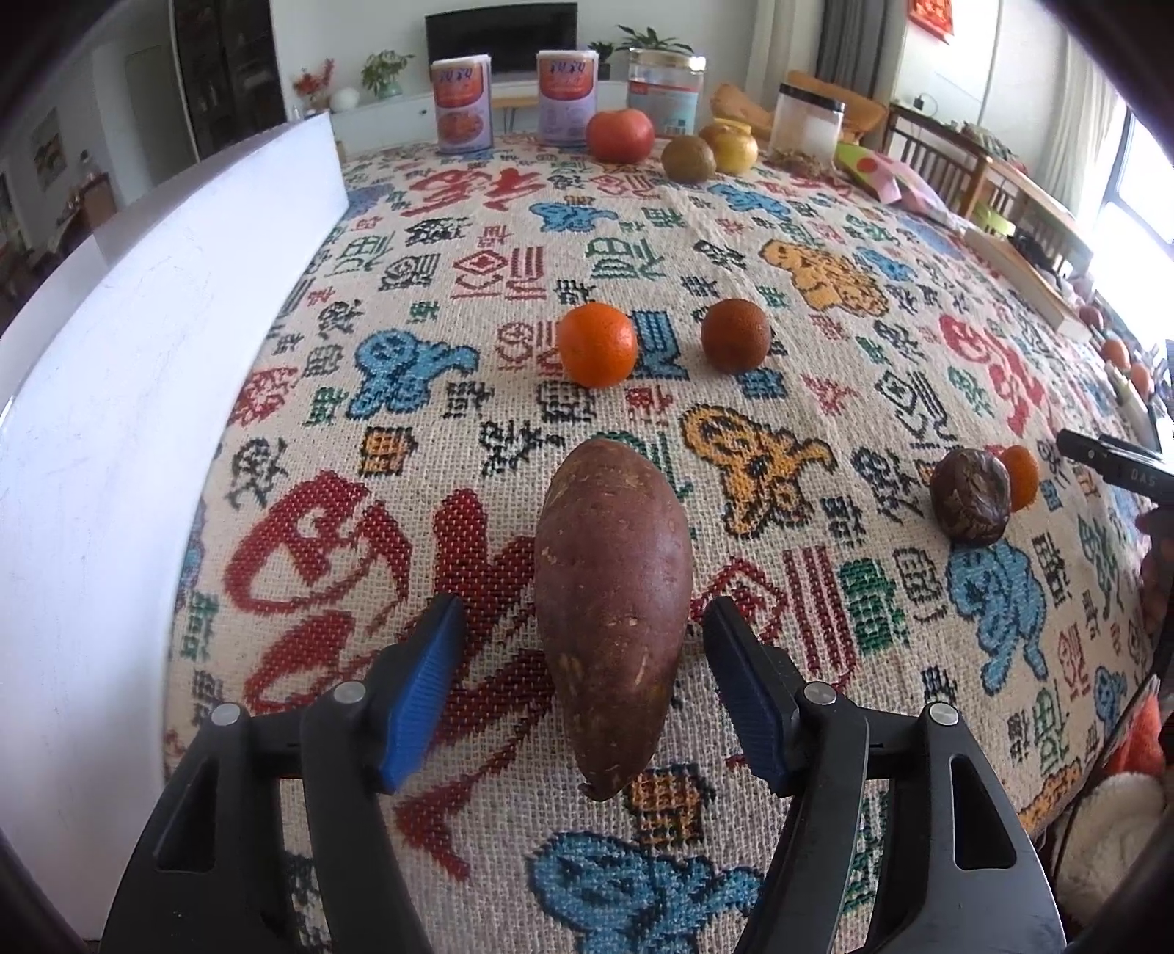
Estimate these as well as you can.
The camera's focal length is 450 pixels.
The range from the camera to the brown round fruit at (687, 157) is 30.8 cm.
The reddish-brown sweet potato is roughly 3.3 cm across.
